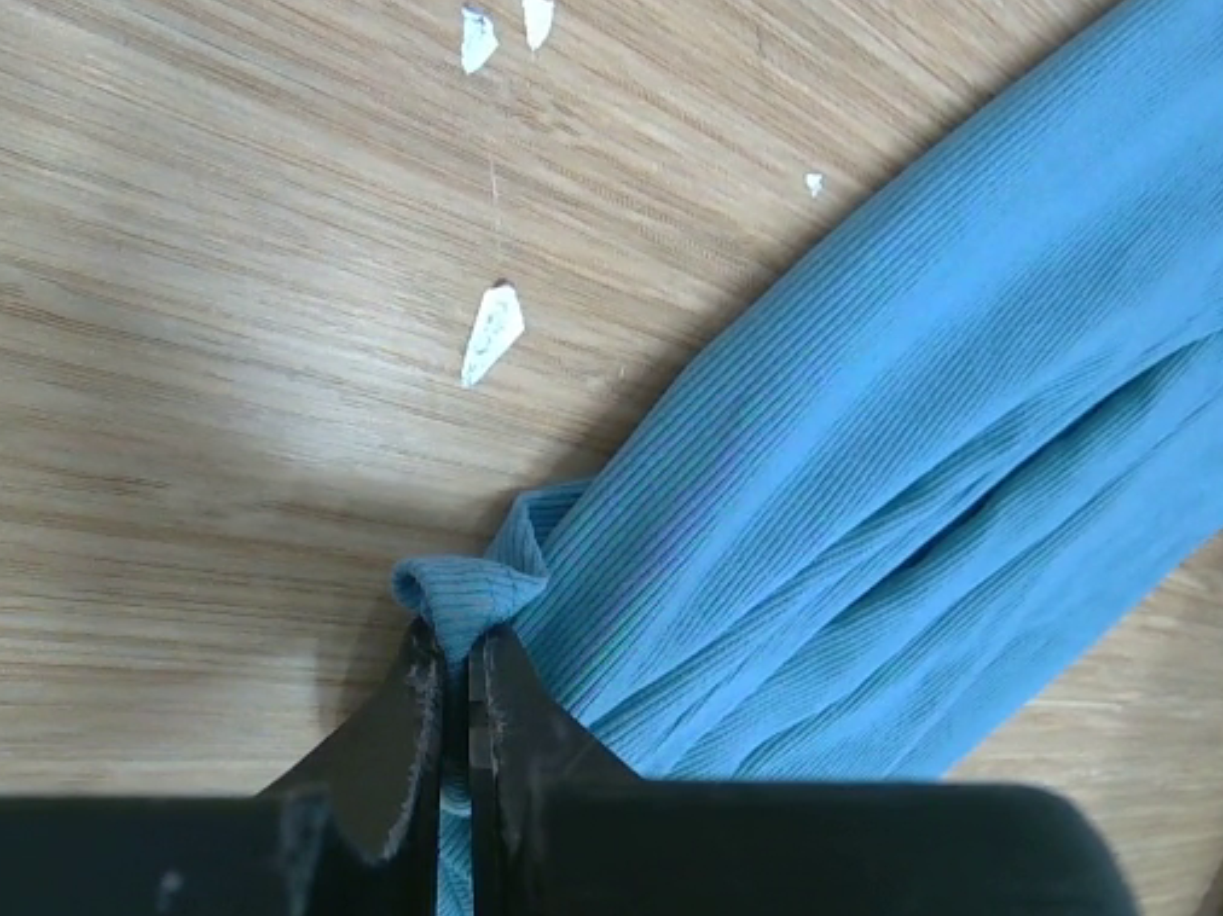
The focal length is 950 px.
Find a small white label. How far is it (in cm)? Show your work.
Pixel: (496, 327)
Opposite edges: (484, 372), (511, 287)
Apparent span = √((511 − 484)² + (372 − 287)²) = 89 px
Physical span ≈ 1.4 cm
Depth = focal length × physical span / apparent span = 950 × 1.4 / 89 = 14.9 cm
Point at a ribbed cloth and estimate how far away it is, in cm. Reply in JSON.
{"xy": [970, 431], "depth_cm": 19.8}
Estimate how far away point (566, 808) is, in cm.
3.5
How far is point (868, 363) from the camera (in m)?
0.177
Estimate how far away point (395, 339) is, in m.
0.140
